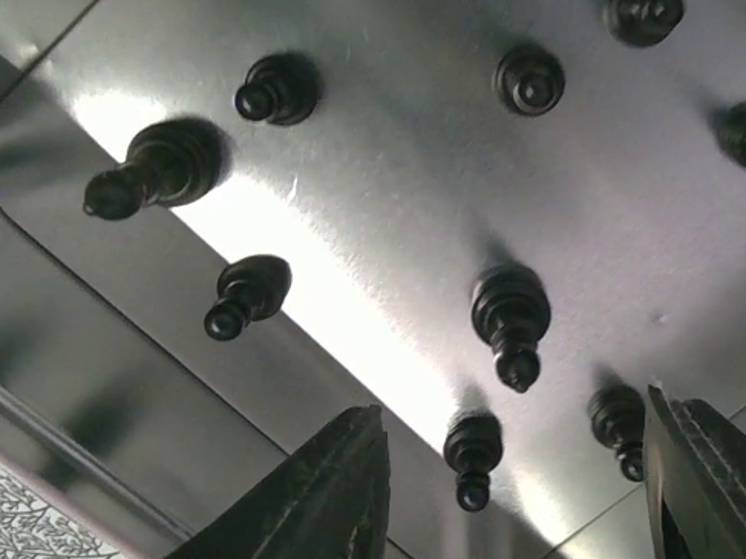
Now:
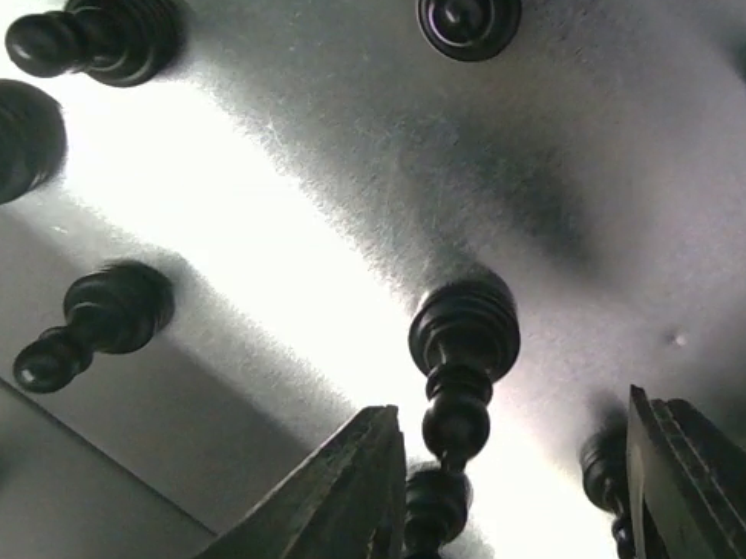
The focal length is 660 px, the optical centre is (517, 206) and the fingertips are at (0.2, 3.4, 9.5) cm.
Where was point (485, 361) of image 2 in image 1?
[533, 324]
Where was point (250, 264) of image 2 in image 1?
[354, 255]
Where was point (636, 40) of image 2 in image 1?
[640, 105]
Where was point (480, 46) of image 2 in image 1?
[542, 110]
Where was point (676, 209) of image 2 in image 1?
[663, 223]
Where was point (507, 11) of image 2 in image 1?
[560, 86]
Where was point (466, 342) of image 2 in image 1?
[517, 312]
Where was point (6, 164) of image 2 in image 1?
[197, 176]
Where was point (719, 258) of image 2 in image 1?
[692, 258]
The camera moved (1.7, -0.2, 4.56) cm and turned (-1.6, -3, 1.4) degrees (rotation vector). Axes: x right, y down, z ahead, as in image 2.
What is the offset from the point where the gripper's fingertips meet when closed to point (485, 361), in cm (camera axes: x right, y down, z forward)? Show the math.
Same point in image 1: (533, 324)
Lens distortion: small
Corrected for the turn = (533, 324) rotated by (1.6, 3, -1.4) degrees = (570, 305)
Shift in x = 570 - 485 = 85 px
Pixels from centre = 570 - 517 = 53 px
Depth = (focal length · move right - pixels from centre · move ahead) / shift = (660 · 1.7 - 53 · 4.56) / 85 = (1122 - 241.68) / 85 = 880.32 / 85 = 10.4 cm
Right of the camera = (x - centre x) · depth / focal length = (485 - 517) · 10.4 / 660 = -0.5 cm
Down from the camera = (y - centre y) · depth / focal length = (361 - 206) · 10.4 / 660 = 2.4 cm
From the fingertips = (right, down, depth) - fingertips = (-0.5, 2.4, 10.4) - (0.2, 3.4, 9.5) = (-0.7, -1.0, 0.9) cm
Between the fingers? maybe
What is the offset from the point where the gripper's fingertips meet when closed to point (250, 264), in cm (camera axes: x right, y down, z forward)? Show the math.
Same point in image 1: (354, 255)
Lens distortion: small
Corrected for the turn = (354, 255) rotated by (1.6, 3, -1.4) degrees = (391, 240)
Shift in x = 391 - 250 = 141 px
Pixels from centre = 391 - 517 = -126 px
Depth = (focal length · move right - pixels from centre · move ahead) / shift = (660 · 1.7 - (-126) · 4.56) / 141 = (1122 - (-574.56)) / 141 = 1696.56 / 141 = 12.0 cm
Right of the camera = (x - centre x) · depth / focal length = (250 - 517) · 12.0 / 660 = -4.9 cm
Down from the camera = (y - centre y) · depth / focal length = (264 - 206) · 12.0 / 660 = 1.1 cm
From the fingertips = (right, down, depth) - fingertips = (-4.9, 1.1, 12.0) - (0.2, 3.4, 9.5) = (-5.1, -2.3, 2.5) cm
Between the fingers? no
